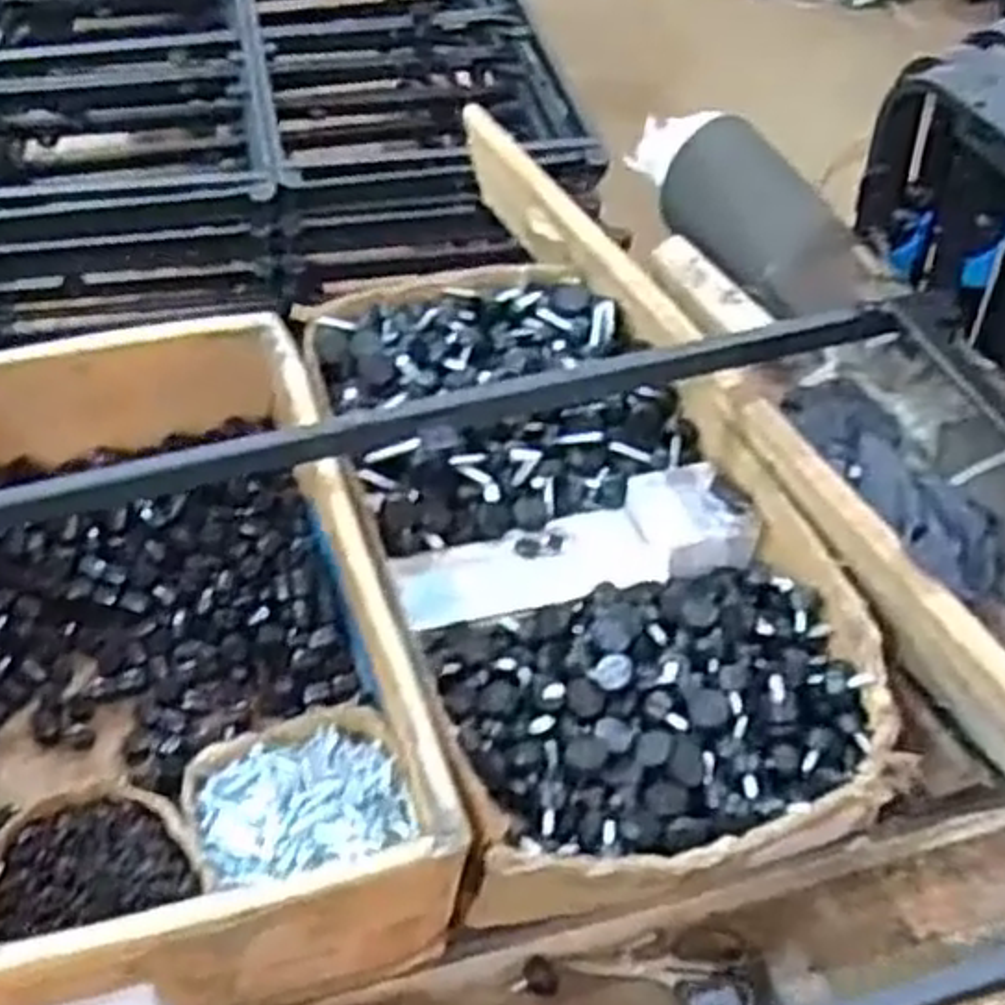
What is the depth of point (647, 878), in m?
0.83
